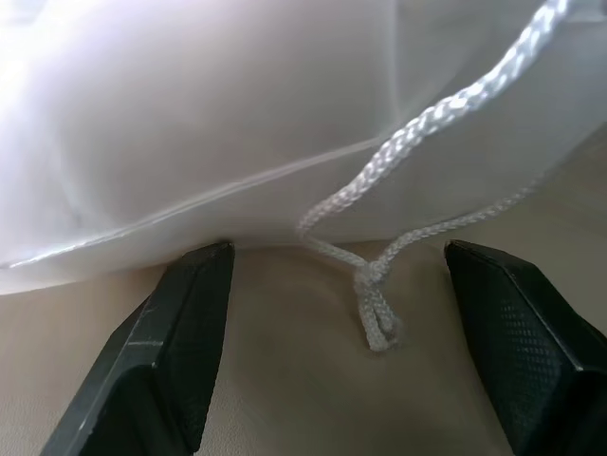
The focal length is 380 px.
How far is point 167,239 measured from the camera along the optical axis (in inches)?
3.32

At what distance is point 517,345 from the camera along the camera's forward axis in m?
0.069

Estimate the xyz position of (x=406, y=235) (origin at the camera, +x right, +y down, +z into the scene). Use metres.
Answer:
(0.028, 0.001, 0.102)

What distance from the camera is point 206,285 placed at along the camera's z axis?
0.076 m

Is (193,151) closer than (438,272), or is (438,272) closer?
(193,151)

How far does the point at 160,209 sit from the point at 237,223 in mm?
17

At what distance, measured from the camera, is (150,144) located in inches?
2.71

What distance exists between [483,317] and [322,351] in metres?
0.037

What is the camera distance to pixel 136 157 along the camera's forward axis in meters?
0.070

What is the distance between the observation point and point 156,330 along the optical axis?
62 millimetres

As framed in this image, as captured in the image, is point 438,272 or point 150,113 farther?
point 438,272

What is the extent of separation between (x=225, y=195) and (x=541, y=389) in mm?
69

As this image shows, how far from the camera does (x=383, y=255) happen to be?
9.9cm

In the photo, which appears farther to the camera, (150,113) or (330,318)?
(330,318)

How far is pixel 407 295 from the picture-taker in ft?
0.320

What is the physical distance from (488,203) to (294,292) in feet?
0.190

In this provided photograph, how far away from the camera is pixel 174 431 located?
63mm

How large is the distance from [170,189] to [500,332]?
0.239 ft

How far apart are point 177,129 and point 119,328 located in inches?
1.46

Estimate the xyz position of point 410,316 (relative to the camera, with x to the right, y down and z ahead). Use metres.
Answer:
(0.027, 0.022, 0.095)

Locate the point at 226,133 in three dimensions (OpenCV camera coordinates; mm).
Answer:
(-15, -19, 70)
